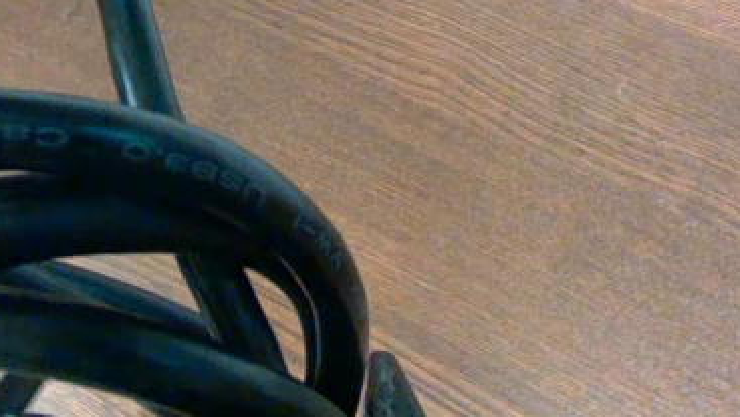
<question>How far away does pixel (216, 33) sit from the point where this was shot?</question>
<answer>Roughly 39.9 cm.</answer>
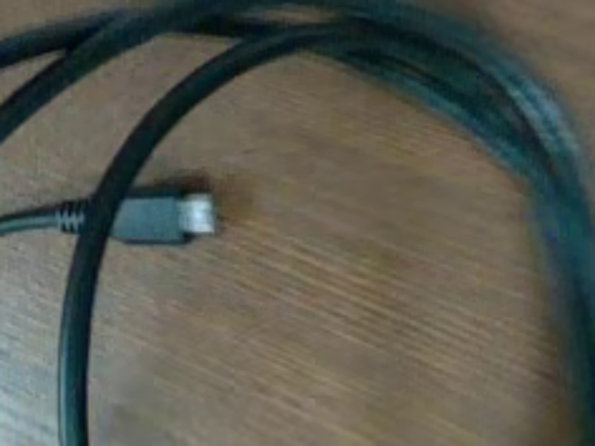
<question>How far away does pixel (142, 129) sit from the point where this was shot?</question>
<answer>Roughly 21.9 cm.</answer>
